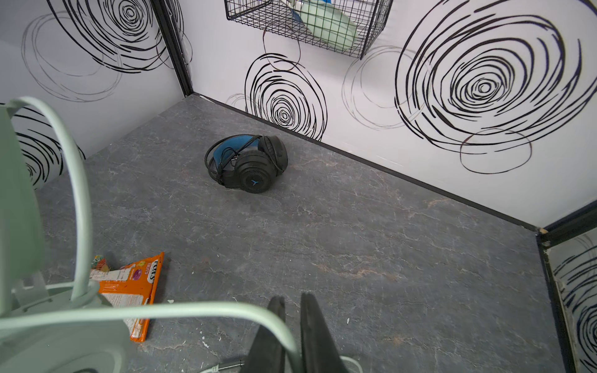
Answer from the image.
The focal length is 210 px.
> For a viewer looking at a mirror reflection of this photo, which item sits on the left-hand side, the orange snack packet at column 129, row 284 or the black headphones?
the black headphones
> Turning the camera which way, right or left, would fail to move the orange snack packet at column 129, row 284 toward the centre of the frame?
right
> To crop the black headphones out of the photo while keeping the orange snack packet at column 129, row 284, which edge should you trim from: top or bottom?
top
> If the gripper's lateral error is its position minus the black headphones's, with leftward positive in the camera view, is that error negative or positive?
negative
